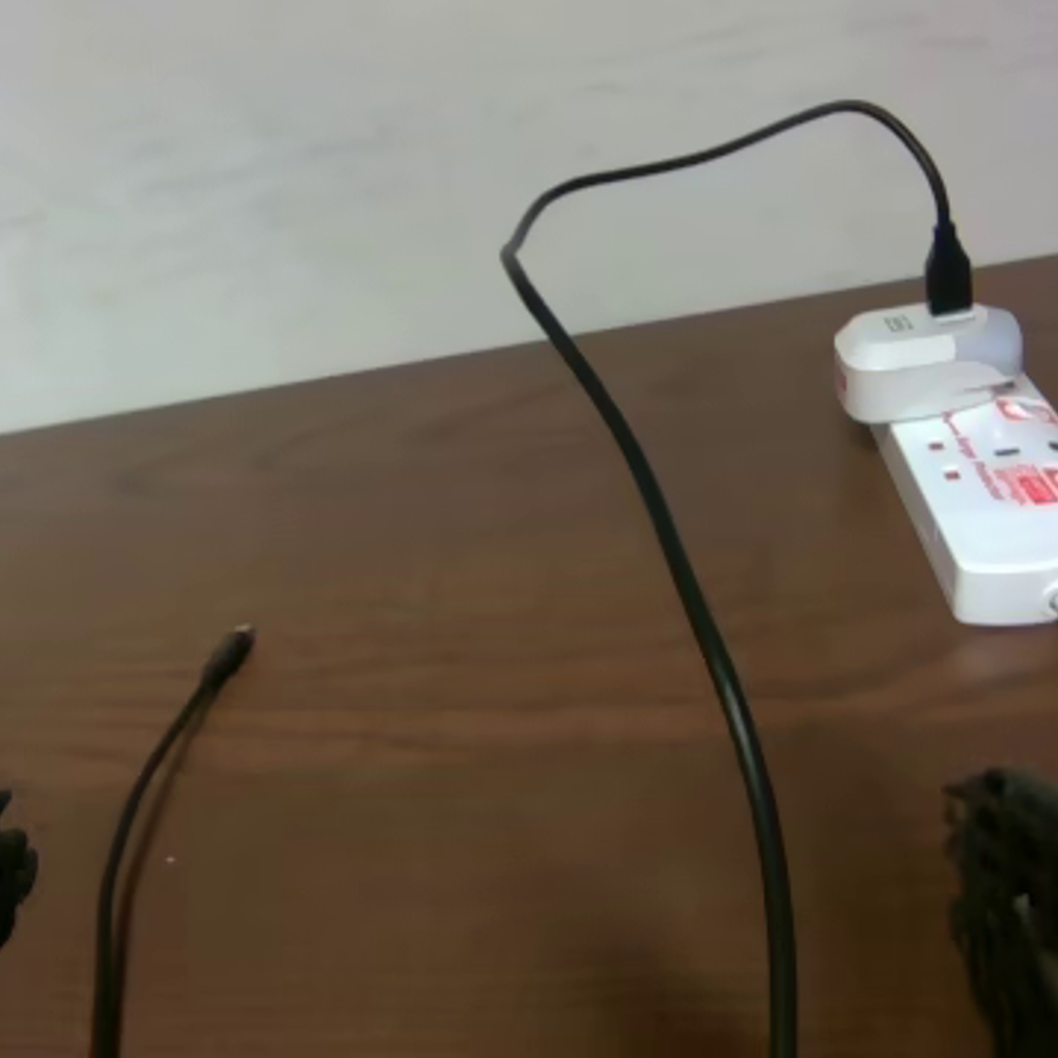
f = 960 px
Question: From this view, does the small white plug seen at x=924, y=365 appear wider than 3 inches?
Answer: No

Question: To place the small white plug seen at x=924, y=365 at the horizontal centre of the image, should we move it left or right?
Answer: left

